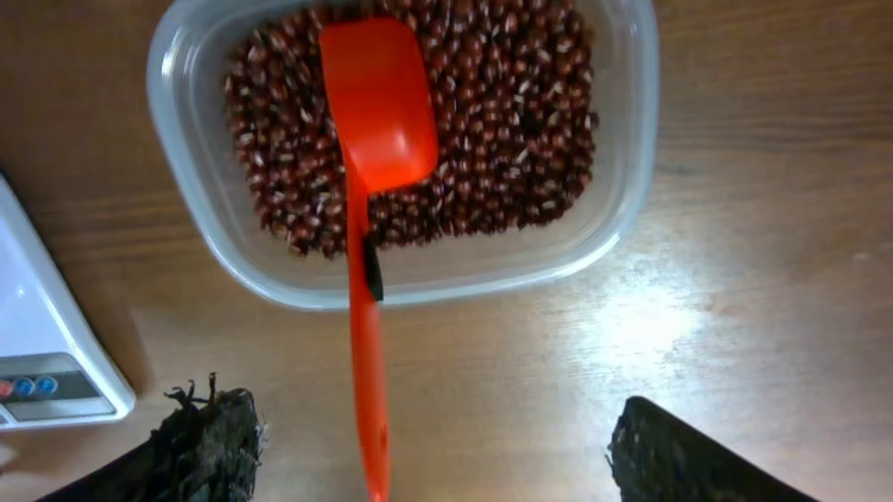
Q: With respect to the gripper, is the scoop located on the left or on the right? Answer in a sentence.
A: With the gripper as reference, the scoop sits to the left.
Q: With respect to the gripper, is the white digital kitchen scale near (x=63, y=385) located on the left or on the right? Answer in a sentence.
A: With the gripper as reference, the white digital kitchen scale sits to the left.
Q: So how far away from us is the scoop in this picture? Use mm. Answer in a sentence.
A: In this image, the depth of the scoop is roughly 140 mm.
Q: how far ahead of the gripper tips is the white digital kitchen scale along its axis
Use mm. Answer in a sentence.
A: To be level with the white digital kitchen scale, the gripper must still advance 136 mm.
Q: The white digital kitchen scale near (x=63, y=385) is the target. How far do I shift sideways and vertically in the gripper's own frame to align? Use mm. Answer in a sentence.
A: The alignment correction needed for the white digital kitchen scale near (x=63, y=385) in the gripper's own frame is 227 mm left and 113 mm down.
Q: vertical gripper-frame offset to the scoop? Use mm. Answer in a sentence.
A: The gripper's vertical error to the scoop, expressed in its own frame, is 64 mm up.
